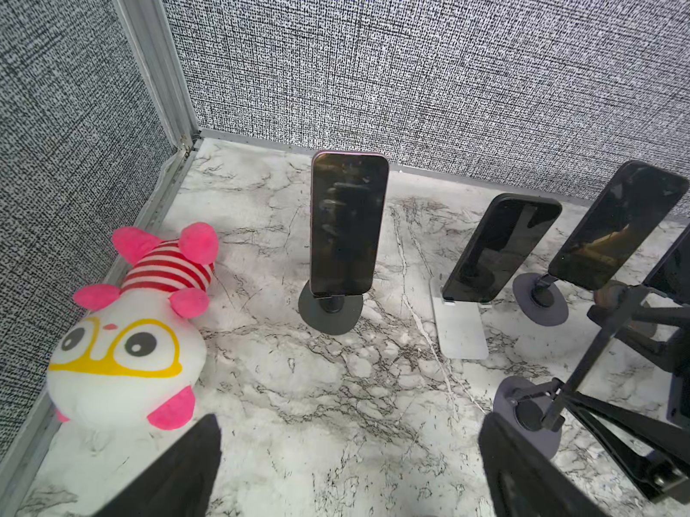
- depth of the plush toy at pixel (133, 331) (centimeters): 25.4
- pixel (22, 56) distance from lens (centimeters): 28.3
- range to pixel (689, 328) (centimeters): 23.3
- less depth (pixel (576, 63) vs pixel (531, 393)): pixel (531, 393)
- the plush toy at pixel (133, 331) to pixel (481, 495) dist (centimeters): 37.3
- sensor-to-pixel (446, 431) distance (centimeters): 32.3
